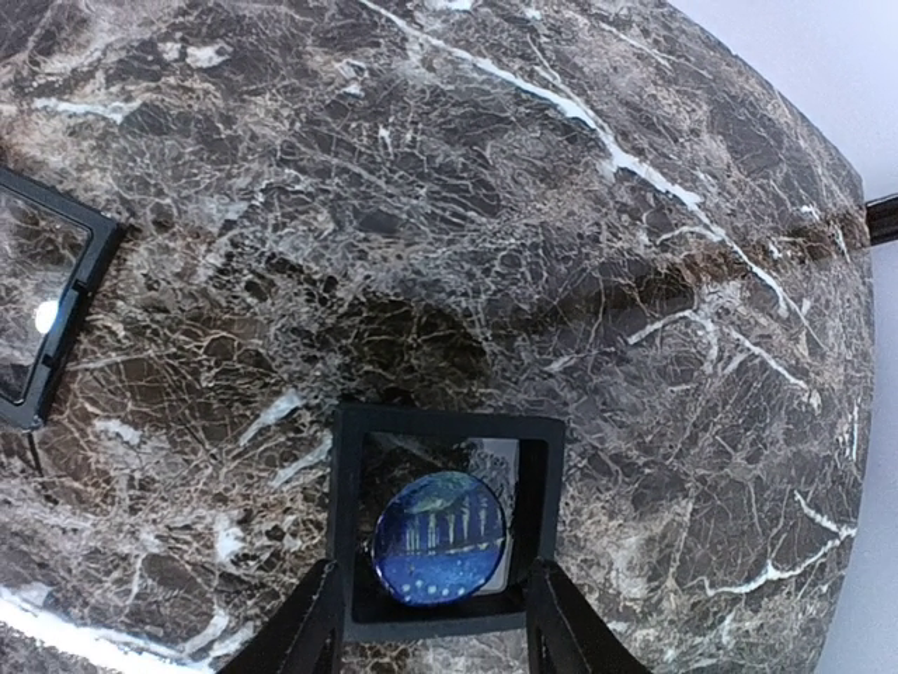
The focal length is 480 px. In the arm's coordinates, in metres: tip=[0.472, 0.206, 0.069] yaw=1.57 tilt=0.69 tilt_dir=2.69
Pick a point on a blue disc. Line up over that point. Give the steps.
Blue disc: at (439, 558)
Going straight down, the gripper lands at: (396, 544)
Error right in the image ≈ 0.013 m
Error up in the image ≈ -0.006 m
Image right, in the arm's axes = (cos(yaw), sin(yaw)) = (cos(1.57), sin(1.57)) = (0.001, 1.000)
Image up, in the arm's axes = (-sin(yaw), cos(yaw)) = (-1.000, 0.001)
Move = error right * image right + error up * image up = 0.013 * (0.001, 1.000) + (-0.006) * (-1.000, 0.001) = (0.006, 0.013) m
Target = tip + move = (0.472, 0.206) + (0.006, 0.013) = (0.478, 0.219) m
Length of the move = sqrt(0.006^2 + 0.013^2) = 0.014 m
Lined up already (within 0.02 m)? 0.014 < 0.02, so yes
